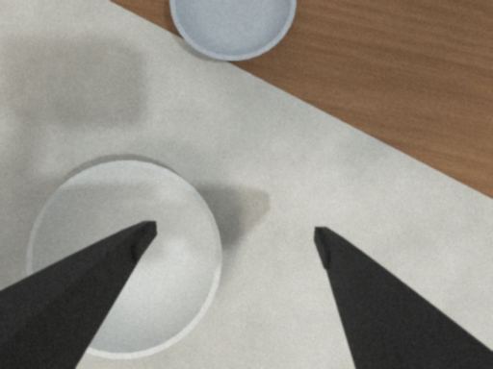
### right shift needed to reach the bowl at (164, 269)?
No.

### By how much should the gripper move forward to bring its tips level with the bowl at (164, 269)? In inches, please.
1.3

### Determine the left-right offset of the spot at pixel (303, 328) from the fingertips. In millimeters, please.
40 to the right

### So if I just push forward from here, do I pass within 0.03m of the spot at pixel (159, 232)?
No.

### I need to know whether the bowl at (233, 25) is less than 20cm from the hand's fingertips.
Yes.

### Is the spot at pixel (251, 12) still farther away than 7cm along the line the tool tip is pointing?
Yes.

